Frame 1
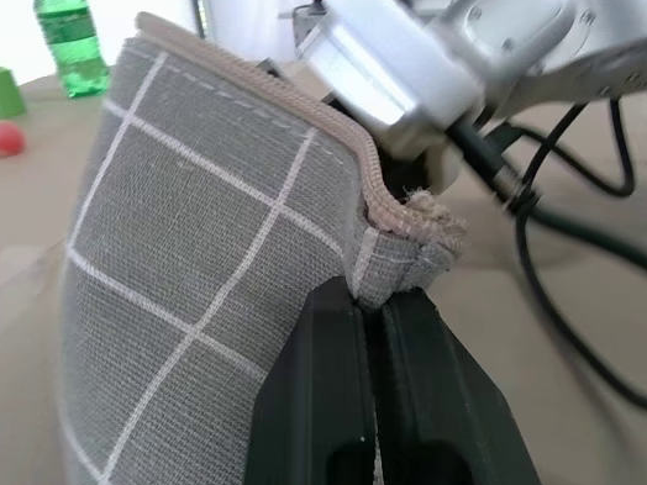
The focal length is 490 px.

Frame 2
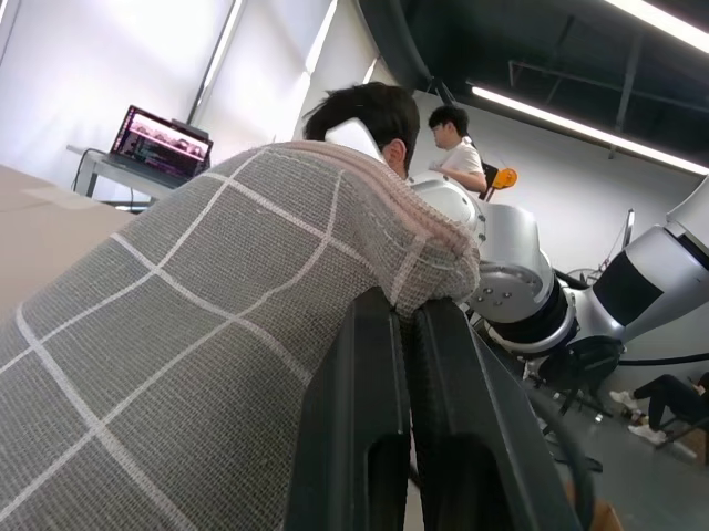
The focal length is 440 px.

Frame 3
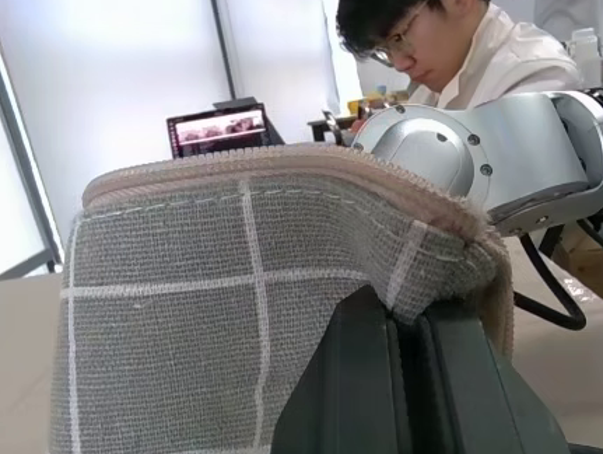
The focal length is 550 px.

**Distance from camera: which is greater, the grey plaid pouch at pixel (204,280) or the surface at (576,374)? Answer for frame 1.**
the surface at (576,374)

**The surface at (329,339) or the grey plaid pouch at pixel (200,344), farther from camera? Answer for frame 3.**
the grey plaid pouch at pixel (200,344)

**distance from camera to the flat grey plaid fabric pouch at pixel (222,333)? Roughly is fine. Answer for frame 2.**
around 98 mm

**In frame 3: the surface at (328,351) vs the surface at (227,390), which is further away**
the surface at (227,390)

